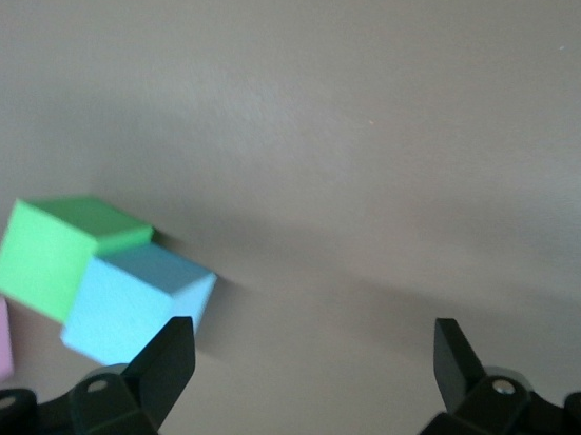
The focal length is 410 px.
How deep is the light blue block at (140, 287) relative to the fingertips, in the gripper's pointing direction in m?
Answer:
0.080 m
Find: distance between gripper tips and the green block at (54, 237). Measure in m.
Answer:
0.194 m
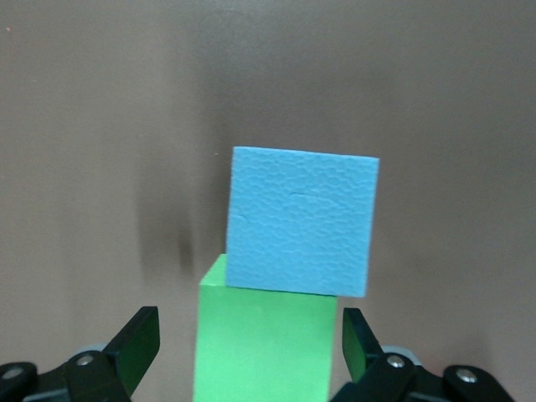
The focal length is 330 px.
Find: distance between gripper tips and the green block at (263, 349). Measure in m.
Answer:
0.024 m
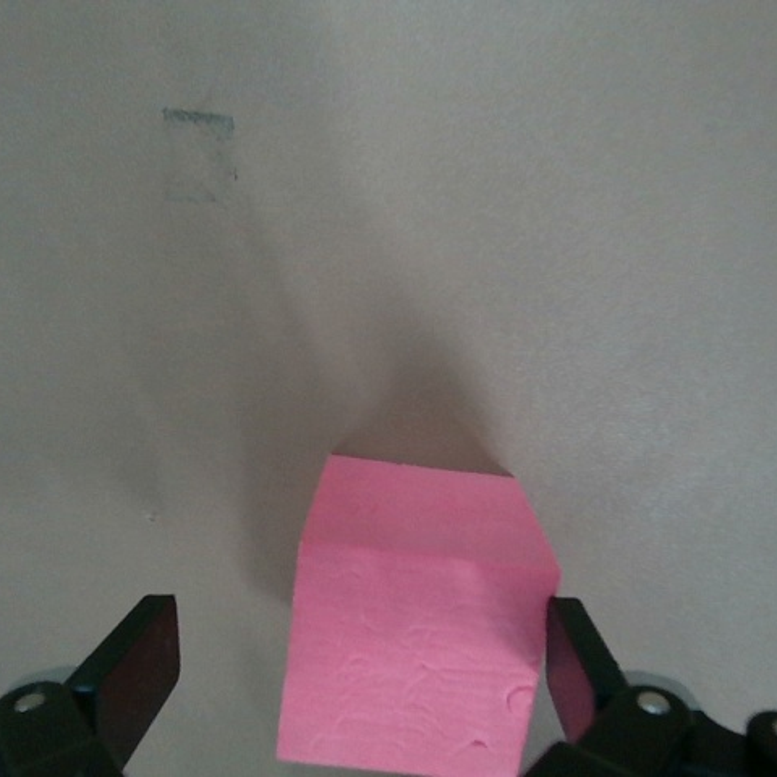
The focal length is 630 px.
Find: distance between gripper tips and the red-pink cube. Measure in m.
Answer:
0.034 m
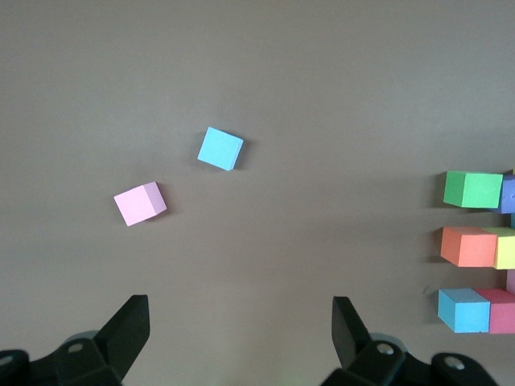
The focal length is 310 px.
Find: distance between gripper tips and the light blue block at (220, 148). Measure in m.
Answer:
0.409 m
